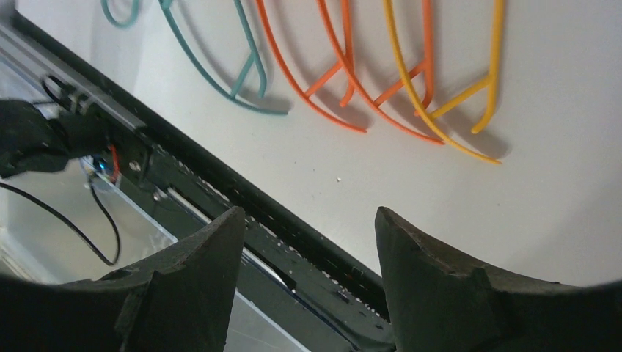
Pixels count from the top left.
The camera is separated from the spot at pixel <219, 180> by 0.425 m.
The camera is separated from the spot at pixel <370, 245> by 0.351 m.
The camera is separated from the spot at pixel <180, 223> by 0.460 m.
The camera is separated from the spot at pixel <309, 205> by 0.369 m.
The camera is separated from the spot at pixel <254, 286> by 0.432 m.
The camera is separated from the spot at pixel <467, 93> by 0.263 m.
